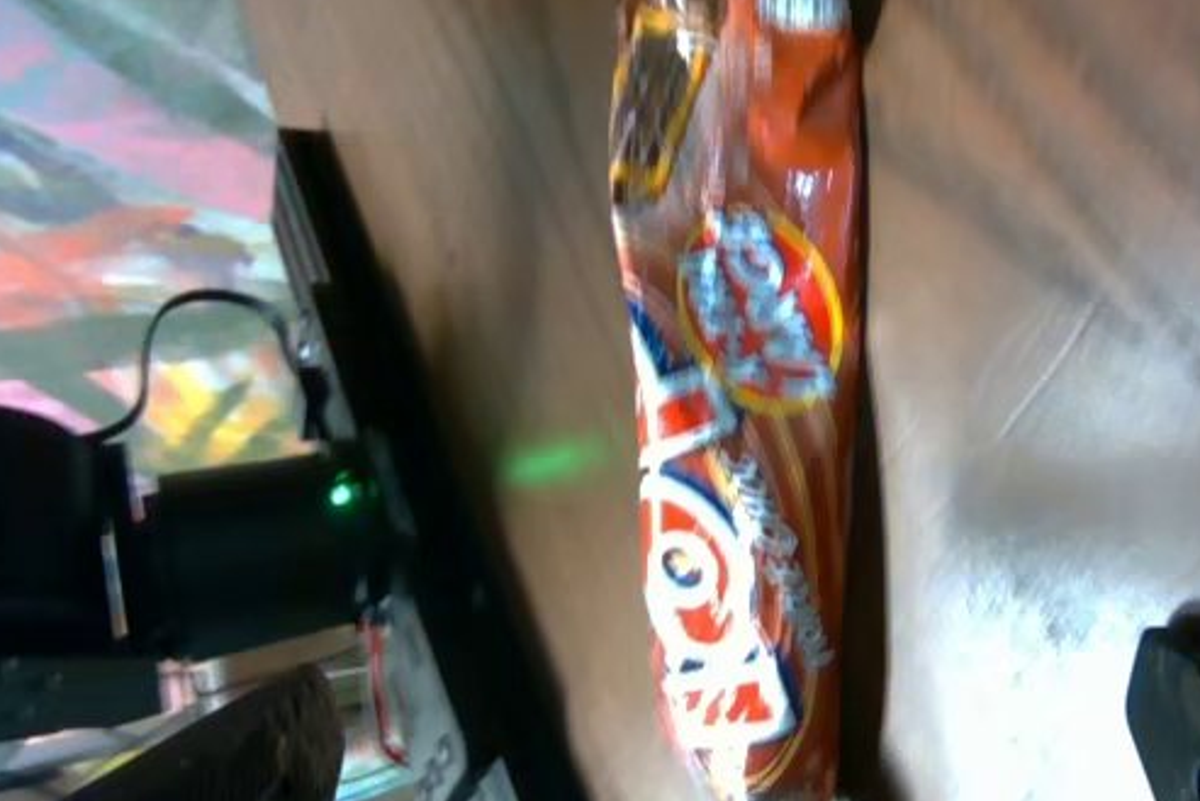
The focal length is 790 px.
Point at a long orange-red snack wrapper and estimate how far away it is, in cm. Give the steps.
Position in the image: (738, 64)
Edge pixels: (638, 427), (853, 427)
Apparent size = 853 - 638 = 215 px
Real size: about 3.4 cm
Depth = focal length * real size / apparent size = 790 * 3.4 / 215 = 12.5 cm
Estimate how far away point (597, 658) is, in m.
0.215
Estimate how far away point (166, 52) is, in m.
0.676
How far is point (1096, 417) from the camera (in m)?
0.098
